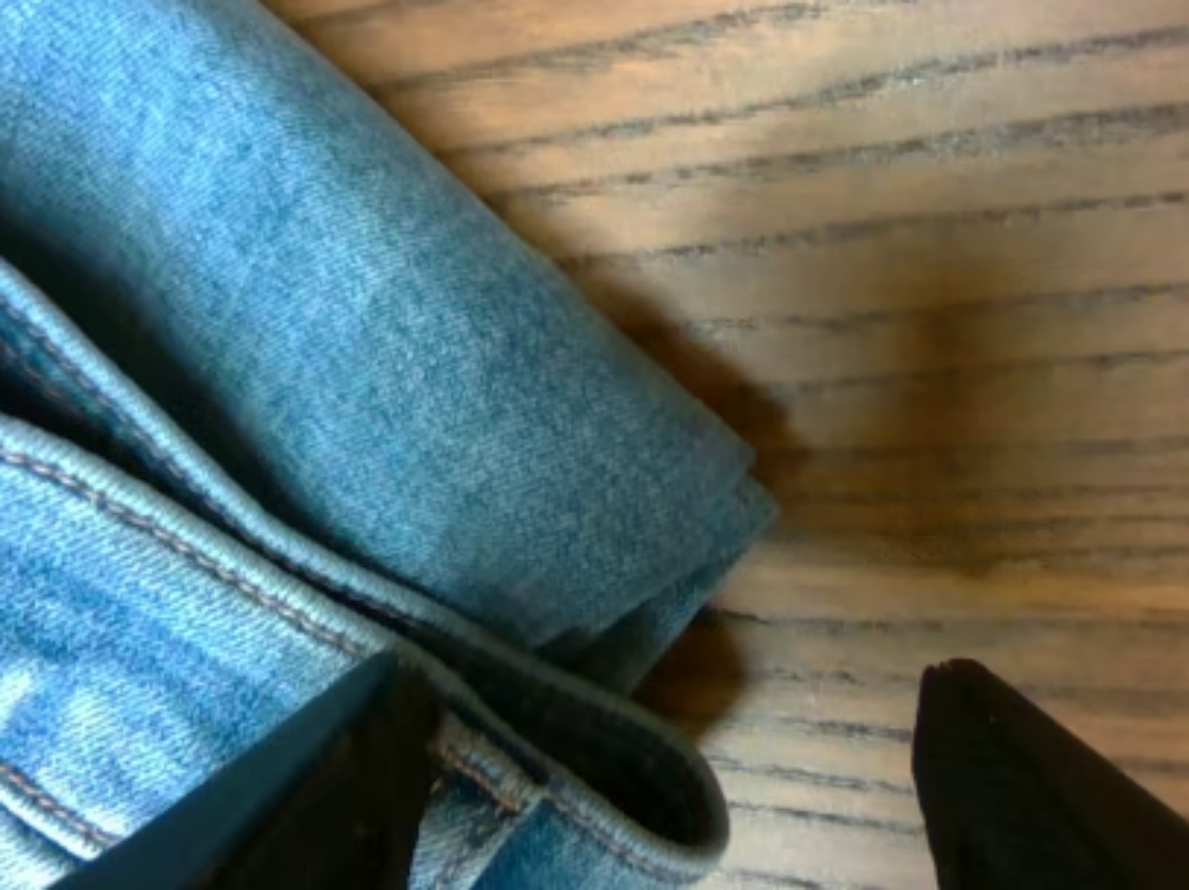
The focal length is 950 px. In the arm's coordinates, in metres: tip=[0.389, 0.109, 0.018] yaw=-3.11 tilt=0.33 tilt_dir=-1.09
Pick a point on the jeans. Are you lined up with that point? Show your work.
Jeans: at (206, 434)
Going straight down, the gripper lands at: (694, 625)
Offset right in the image ≈ -0.062 m
Offset up in the image ≈ 0.021 m
Image right, in the arm's axes = (cos(yaw), sin(yaw)) = (cos(-3.11), sin(-3.11)) = (-1.000, -0.032)
Image up, in the arm's axes = (-sin(yaw), cos(yaw)) = (0.032, -1.000)
Move = offset right × image right + offset up × image up = -0.062 × (-1.000, -0.032) + 0.021 × (0.032, -1.000) = (0.063, -0.019) m
Target = tip + move = (0.389, 0.109) + (0.063, -0.019) = (0.452, 0.090) m
Length of the move = √(0.063² + (-0.019)²) = 0.066 m
Lined up (within 0.02 m)? 0.066 ≥ 0.02, so no
